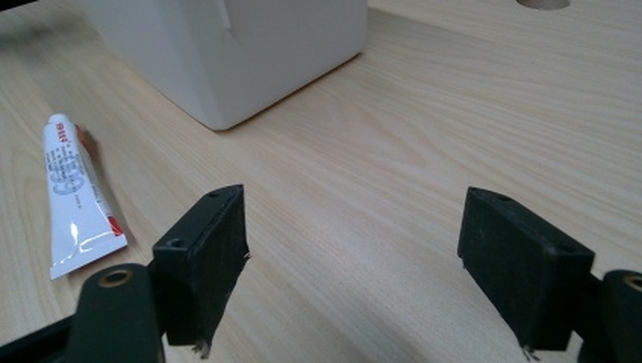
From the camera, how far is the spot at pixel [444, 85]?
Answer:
It's roughly 24.7cm from the lens.
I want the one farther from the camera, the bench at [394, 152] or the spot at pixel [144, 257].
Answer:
The bench at [394, 152], it's more distant.
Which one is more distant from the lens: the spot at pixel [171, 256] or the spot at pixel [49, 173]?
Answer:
The spot at pixel [49, 173] is farther.
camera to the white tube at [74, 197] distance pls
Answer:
It's about 17.8cm away.
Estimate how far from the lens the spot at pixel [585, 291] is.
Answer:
I'd say 6.6cm.
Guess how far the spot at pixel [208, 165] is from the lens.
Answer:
The depth is 20.8cm.
